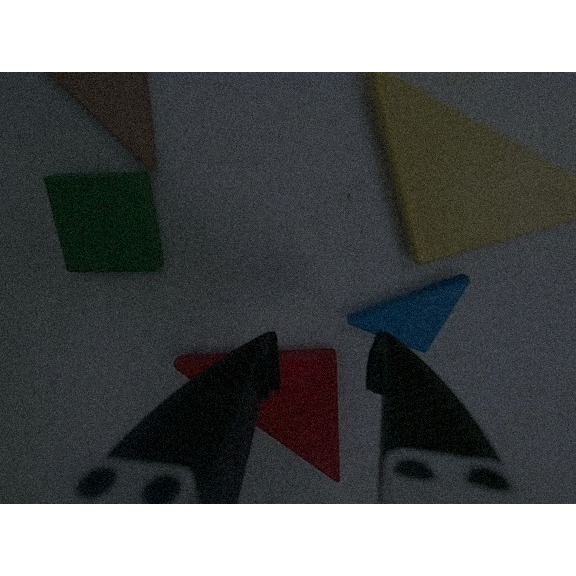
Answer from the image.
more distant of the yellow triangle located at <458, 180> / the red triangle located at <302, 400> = The red triangle.
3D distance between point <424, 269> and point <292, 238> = 5.3 centimeters.
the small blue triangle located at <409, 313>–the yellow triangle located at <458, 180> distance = 5.1 centimeters.
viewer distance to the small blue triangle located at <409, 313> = 15.7 centimeters.
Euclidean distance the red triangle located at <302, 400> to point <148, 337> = 7.1 centimeters.
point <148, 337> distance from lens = 17.3 centimeters.
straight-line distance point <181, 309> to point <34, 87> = 9.2 centimeters.
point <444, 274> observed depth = 15.8 centimeters.
